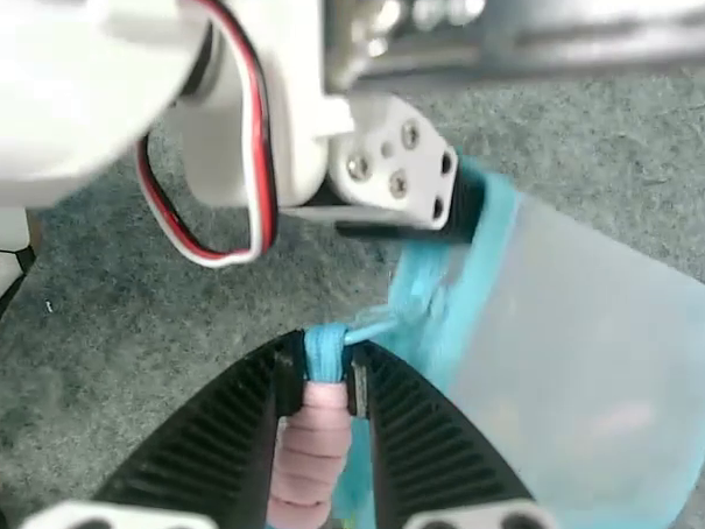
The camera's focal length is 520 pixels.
Operator: From the camera's point of view, is the spot at pixel (267, 368) more than 20cm away? Return a boolean.
Robot: False
Operator: Would you say the spot at pixel (92, 441) or the spot at pixel (319, 424) is farther from the camera? Reply in plain English.
Robot: The spot at pixel (92, 441), by depth.
Operator: The spot at pixel (2, 418) — depth? Reply in plain English.
Robot: Roughly 22.1cm.
